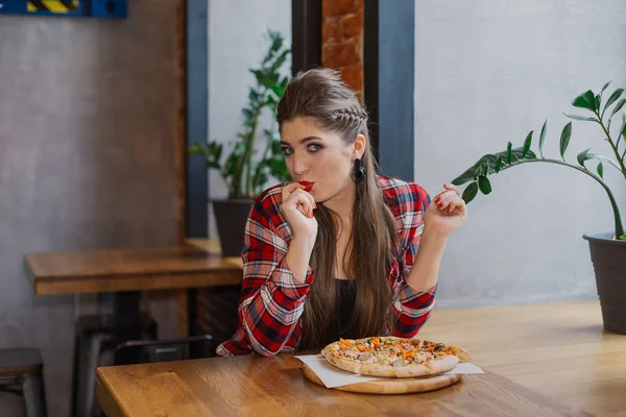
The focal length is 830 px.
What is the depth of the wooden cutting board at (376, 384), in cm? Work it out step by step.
Edge pixels: (302, 371), (458, 381)
Real size ≈ 26.7 cm
Size in pixels = sqrt((458 - 302)^2 + (381 - 371)^2) = 156 px
Distance from the camera = focal length * real size / size in pixels = 830 * 26.7 / 156 = 142.1 cm
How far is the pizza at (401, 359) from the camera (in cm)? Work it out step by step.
Edge pixels: (322, 354), (464, 355)
Real size ≈ 26.2 cm
Size in pixels = sqrt((464 - 322)^2 + (355 - 354)^2) = 142 px
Distance from the camera = focal length * real size / size in pixels = 830 * 26.2 / 142 = 153.1 cm
